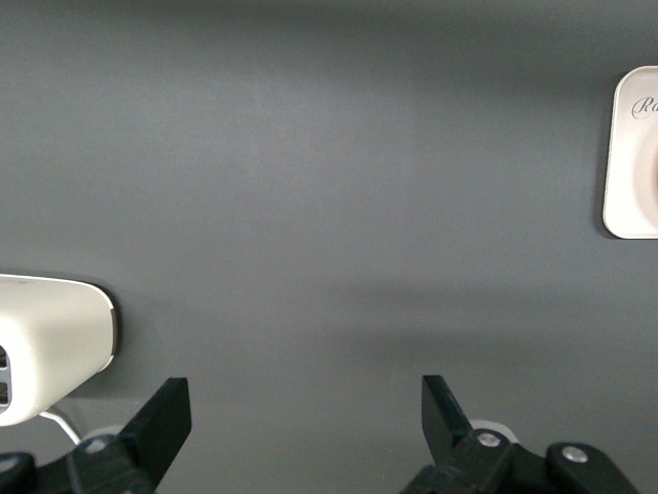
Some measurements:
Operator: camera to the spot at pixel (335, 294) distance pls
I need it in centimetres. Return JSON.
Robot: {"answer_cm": 56.7}
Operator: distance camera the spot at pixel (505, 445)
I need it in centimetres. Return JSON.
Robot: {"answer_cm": 10.3}
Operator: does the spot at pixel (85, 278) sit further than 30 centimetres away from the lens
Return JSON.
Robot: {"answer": true}
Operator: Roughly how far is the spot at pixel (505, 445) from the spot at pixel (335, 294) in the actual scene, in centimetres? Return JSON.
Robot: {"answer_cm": 46.6}
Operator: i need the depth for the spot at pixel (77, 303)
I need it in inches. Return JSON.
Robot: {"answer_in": 20.4}
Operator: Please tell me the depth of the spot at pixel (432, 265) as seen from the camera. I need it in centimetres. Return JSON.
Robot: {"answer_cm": 55.7}
